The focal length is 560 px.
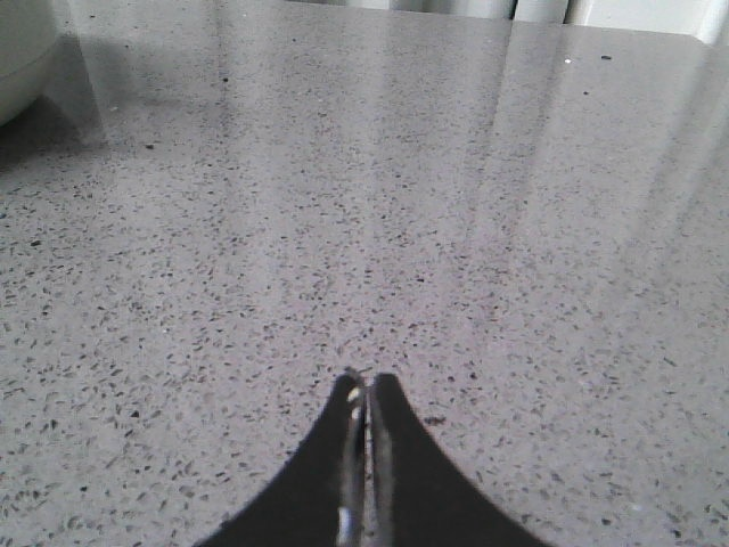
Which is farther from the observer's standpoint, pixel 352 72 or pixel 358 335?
pixel 352 72

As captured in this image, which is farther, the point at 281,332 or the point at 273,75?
the point at 273,75

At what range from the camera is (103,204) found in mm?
239

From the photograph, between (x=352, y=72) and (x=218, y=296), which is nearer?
(x=218, y=296)

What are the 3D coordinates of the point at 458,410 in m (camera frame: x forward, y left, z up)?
(0.166, -0.027, -0.044)

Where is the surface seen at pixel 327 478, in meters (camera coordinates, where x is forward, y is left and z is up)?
(0.076, 0.006, -0.029)

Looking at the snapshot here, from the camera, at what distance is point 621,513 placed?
0.472ft

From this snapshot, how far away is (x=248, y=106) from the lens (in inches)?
13.18

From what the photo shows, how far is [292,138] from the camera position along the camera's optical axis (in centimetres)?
30.5

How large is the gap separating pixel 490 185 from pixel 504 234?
0.145 ft

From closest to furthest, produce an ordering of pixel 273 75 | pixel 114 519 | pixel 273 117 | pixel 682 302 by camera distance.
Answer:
1. pixel 114 519
2. pixel 682 302
3. pixel 273 117
4. pixel 273 75

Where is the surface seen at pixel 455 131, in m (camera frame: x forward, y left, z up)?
(0.329, -0.051, 0.077)

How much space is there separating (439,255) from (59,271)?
5.59 inches

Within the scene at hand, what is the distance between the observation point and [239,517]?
68 millimetres

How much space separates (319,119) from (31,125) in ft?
0.496

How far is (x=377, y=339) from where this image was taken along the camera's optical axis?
0.613ft

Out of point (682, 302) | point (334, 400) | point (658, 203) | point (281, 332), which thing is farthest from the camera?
point (658, 203)

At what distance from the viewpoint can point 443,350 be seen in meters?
0.185

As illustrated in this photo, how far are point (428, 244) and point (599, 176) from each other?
0.399 feet

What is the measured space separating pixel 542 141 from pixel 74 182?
24.7 cm

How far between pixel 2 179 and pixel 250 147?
111 mm

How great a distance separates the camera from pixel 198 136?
0.297 metres

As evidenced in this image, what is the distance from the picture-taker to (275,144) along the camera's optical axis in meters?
0.297
